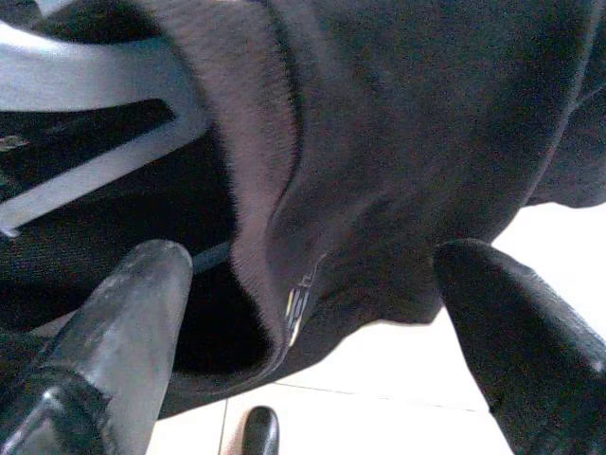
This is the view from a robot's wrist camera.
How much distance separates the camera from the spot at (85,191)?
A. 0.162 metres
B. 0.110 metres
B
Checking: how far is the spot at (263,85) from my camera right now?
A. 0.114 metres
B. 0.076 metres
B
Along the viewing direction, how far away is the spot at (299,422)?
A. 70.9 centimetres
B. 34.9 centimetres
A
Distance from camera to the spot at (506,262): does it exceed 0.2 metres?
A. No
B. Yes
A
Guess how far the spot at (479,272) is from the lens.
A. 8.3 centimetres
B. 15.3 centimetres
A
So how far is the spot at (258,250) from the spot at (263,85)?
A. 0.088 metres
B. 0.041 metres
B
